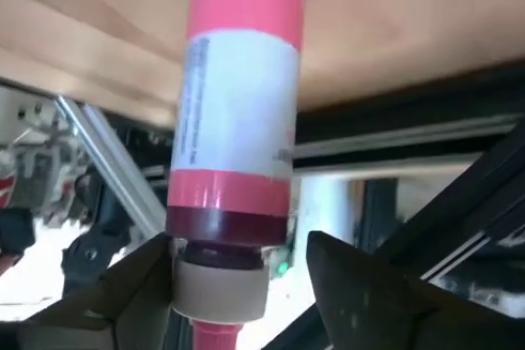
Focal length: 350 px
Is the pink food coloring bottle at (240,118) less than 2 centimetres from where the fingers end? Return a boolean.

false

